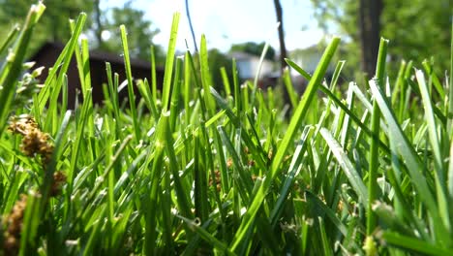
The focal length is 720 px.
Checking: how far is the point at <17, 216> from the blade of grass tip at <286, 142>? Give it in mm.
around 86 mm

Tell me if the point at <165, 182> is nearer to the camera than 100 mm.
nope

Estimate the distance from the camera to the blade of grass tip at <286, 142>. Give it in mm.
around 233 mm

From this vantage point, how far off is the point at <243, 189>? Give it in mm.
around 240 mm

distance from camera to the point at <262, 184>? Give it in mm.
around 229 mm

